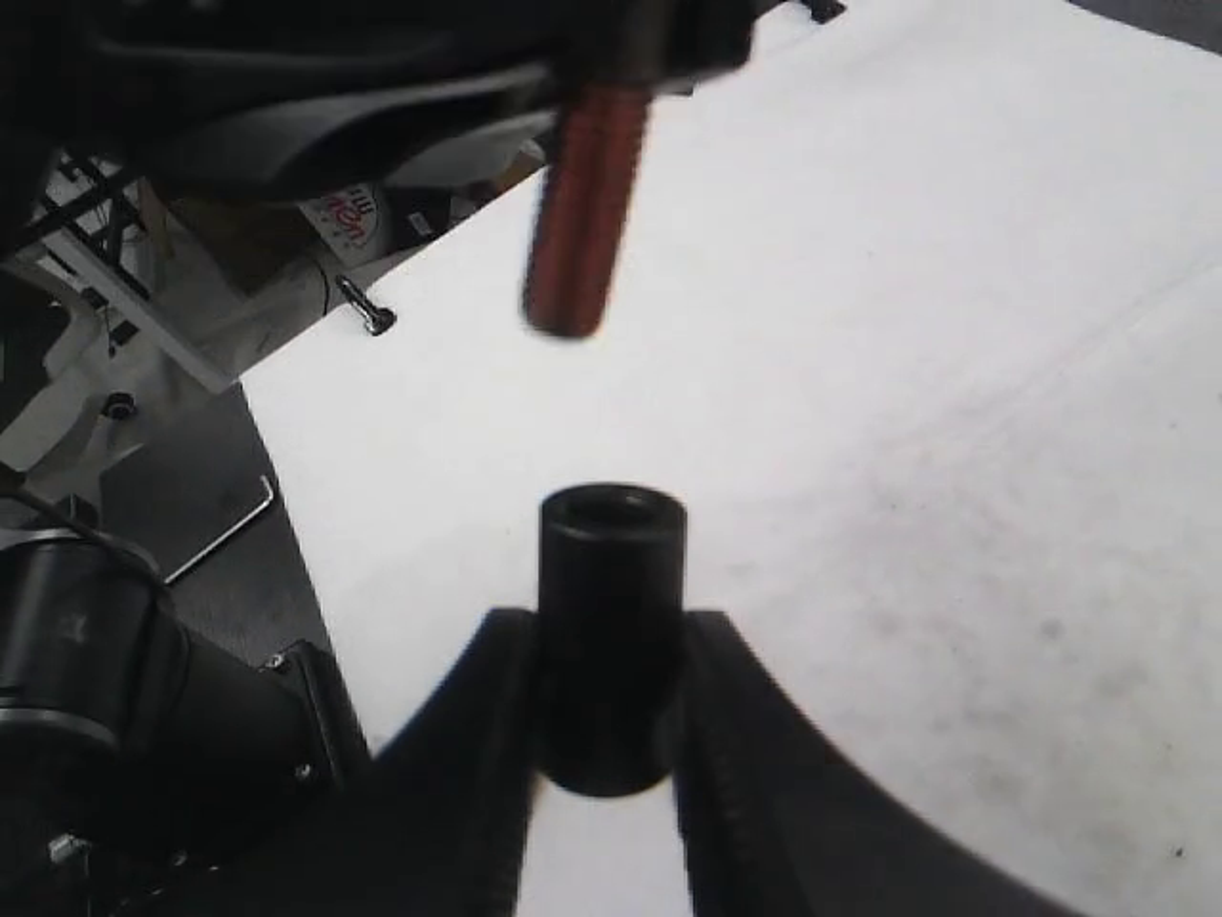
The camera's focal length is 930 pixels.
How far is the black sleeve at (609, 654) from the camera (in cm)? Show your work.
Real span ≈ 3.7 cm
Edge pixels: (607, 797), (613, 484)
Apparent span = √((613 − 607)² + (797 − 484)²) = 313 px
Depth = focal length × real span / apparent span = 930 × 3.7 / 313 = 11.0 cm
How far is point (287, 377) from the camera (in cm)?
68.5
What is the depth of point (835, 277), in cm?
53.5
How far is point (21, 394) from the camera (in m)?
1.631
